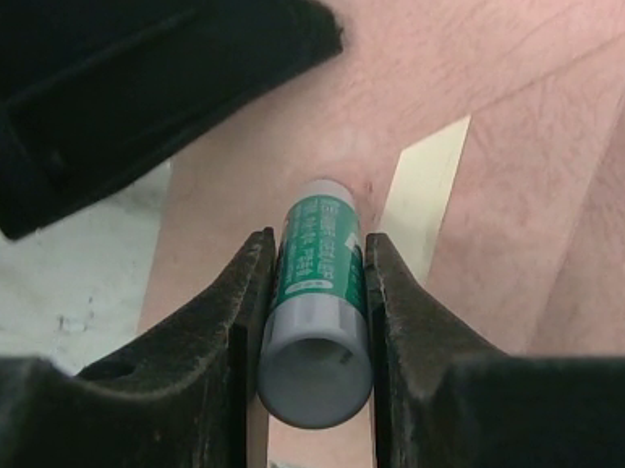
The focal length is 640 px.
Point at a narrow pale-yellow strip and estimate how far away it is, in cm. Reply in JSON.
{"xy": [425, 170], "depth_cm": 17.0}
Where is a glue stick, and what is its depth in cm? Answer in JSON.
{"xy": [313, 365], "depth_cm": 10.7}
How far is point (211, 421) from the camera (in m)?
0.075
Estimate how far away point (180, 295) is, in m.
0.189
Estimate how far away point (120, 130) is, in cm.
13.0
